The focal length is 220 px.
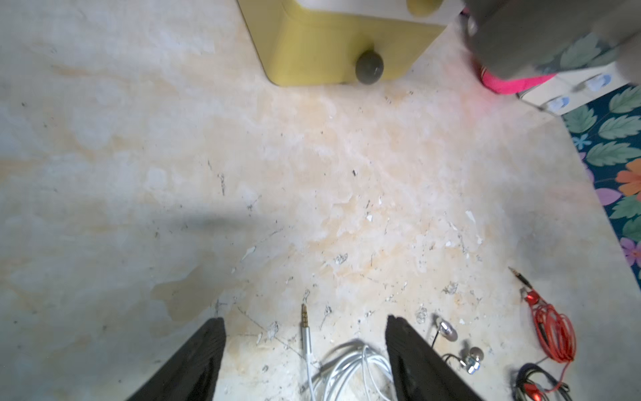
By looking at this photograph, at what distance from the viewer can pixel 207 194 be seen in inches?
6.75

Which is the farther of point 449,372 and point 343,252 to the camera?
point 343,252

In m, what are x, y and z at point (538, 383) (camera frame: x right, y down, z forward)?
(0.256, 0.189, 0.249)

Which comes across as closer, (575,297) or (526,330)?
(526,330)

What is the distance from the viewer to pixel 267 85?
22.3 cm

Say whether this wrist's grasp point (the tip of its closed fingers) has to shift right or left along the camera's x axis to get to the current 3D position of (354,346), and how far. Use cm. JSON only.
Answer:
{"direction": "right", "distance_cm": 3.6}

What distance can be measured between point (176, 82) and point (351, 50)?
0.16 m

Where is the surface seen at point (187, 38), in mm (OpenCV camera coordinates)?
(-111, -139, 204)

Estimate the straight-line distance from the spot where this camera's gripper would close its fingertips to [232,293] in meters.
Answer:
0.08

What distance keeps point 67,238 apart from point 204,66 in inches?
6.27

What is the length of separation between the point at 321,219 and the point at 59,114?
199mm

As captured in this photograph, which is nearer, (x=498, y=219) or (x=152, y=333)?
(x=152, y=333)

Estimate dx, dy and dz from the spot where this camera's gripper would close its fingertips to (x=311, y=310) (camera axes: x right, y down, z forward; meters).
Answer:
(0.001, 0.030, 0.081)

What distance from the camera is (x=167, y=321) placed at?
14.0 centimetres

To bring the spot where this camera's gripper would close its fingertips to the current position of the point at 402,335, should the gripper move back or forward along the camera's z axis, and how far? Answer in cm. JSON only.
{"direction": "back", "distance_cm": 1.7}

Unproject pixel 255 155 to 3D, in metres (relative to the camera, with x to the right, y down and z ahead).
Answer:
(-0.048, -0.037, 0.196)

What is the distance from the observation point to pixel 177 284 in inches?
5.82

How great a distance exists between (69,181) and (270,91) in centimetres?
16.6

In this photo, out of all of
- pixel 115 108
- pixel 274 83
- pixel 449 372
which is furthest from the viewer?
pixel 274 83

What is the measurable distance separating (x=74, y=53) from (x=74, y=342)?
18.5 centimetres

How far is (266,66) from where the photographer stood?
0.707 feet

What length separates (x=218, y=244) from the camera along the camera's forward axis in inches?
6.47

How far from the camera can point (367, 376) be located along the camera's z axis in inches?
7.01

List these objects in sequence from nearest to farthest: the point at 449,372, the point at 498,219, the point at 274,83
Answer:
the point at 449,372, the point at 274,83, the point at 498,219

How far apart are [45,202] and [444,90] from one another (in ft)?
1.54

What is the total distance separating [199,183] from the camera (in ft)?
0.56

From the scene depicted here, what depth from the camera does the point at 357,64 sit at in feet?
0.77
